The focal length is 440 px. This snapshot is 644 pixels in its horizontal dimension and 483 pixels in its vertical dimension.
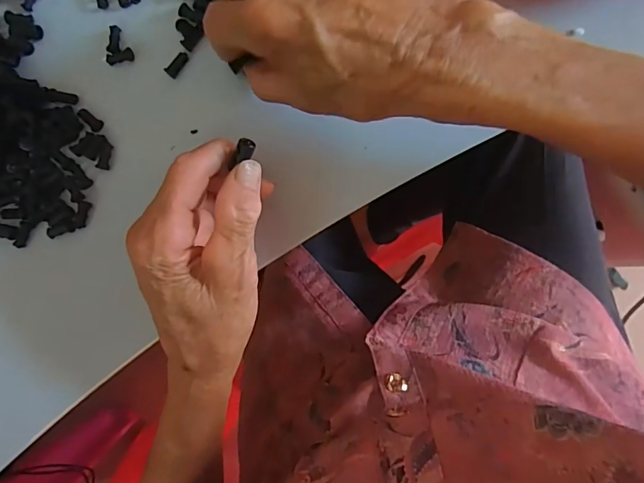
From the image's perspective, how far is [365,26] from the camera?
17.7 cm

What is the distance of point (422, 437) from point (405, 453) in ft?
0.040

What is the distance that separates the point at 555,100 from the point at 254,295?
6.12 inches

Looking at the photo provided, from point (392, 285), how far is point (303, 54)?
0.370m

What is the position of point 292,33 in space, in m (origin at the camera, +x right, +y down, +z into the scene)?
(-0.012, -0.087, 0.177)

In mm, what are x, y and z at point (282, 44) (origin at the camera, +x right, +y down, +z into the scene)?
(-17, -84, 182)

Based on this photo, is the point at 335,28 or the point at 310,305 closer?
the point at 335,28

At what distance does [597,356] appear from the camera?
15.72 inches

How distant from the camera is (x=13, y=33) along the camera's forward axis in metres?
0.249

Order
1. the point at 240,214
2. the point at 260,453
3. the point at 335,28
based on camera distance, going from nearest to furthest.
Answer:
1. the point at 335,28
2. the point at 240,214
3. the point at 260,453

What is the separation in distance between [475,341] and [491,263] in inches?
3.29

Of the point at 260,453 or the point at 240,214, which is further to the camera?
the point at 260,453

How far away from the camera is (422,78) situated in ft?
0.591

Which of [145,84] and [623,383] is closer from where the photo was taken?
[145,84]

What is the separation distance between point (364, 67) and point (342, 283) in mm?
316

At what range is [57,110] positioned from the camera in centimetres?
25.2

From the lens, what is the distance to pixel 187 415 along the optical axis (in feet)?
0.781

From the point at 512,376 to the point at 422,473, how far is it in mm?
190

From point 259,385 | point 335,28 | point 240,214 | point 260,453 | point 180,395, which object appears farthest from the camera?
point 259,385

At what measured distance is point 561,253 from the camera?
1.517 feet

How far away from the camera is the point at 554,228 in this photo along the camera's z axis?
0.467 meters

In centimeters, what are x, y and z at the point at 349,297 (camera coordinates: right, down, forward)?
(2.6, 5.4, 45.2)

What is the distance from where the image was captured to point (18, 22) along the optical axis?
25.0 centimetres
